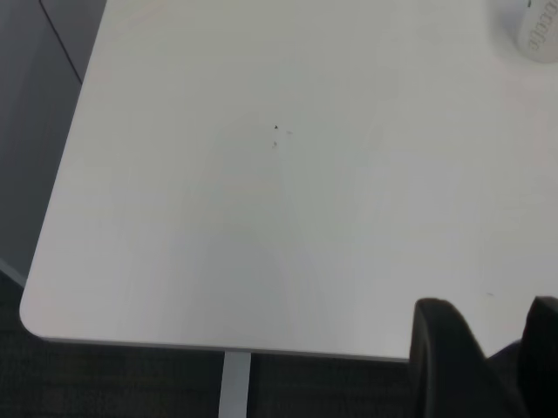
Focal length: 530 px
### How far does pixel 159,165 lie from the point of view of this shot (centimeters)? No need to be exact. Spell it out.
Fifty-four centimetres

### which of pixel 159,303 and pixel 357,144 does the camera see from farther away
Pixel 357,144

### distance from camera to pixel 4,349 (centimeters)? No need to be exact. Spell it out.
One hundred twenty-nine centimetres

